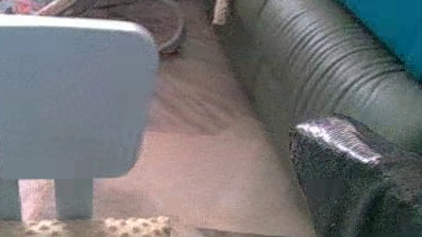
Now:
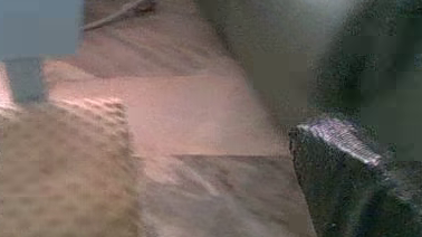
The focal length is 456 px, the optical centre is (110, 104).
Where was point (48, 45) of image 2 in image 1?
[102, 169]
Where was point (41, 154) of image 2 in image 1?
out of view
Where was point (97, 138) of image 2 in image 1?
out of view
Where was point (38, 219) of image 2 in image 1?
out of view
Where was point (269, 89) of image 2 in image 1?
hidden
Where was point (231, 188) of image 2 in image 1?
out of view
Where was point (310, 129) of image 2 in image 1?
on the gripper
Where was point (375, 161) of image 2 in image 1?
on the gripper
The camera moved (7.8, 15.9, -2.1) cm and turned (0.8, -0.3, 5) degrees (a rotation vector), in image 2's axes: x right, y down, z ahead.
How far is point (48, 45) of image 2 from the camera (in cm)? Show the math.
Same point in image 1: (102, 169)
Lens distortion: small
Without the rotation = (102, 169) rotated by (-0.8, 0.3, -5) degrees = (110, 176)
Parallax in y = 176 − 45 = 131 px
Pixels from centre = 176 − 104 = 72 px
Depth = (focal length × move down − pixels from centre × move ahead) ÷ parallax = (456 × 15.9 − 72 × (-2.1)) ÷ 131 = (7250.4 − (-151.2)) ÷ 131 = 7401.6 ÷ 131 = 56.5 cm
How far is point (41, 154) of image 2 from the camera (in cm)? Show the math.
Same point in image 1: out of view, so can't triangulate
Depth ≈ 49.0 cm
